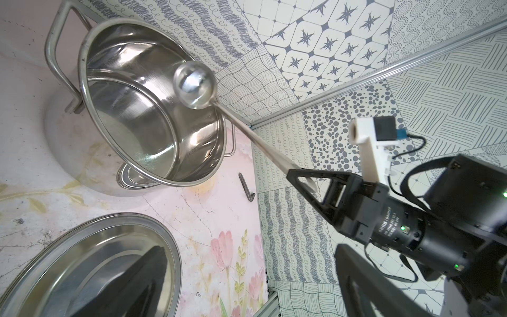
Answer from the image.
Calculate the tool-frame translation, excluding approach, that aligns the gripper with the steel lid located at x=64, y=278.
0.268 m left, 0.177 m down
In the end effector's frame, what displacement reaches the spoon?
0.092 m left, 0.055 m up, 0.253 m forward
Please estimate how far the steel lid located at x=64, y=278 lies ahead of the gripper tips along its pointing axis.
0.091 m
